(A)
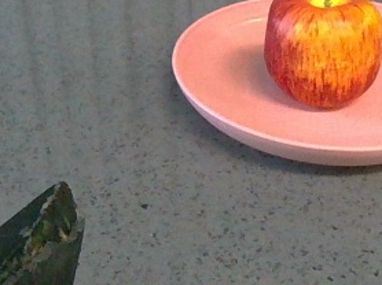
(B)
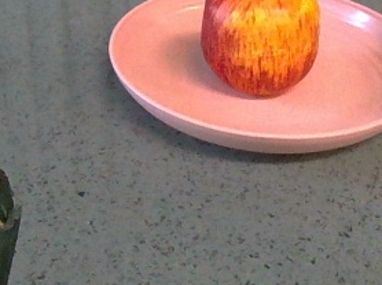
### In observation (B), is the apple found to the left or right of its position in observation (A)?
Left.

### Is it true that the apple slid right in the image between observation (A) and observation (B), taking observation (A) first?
No.

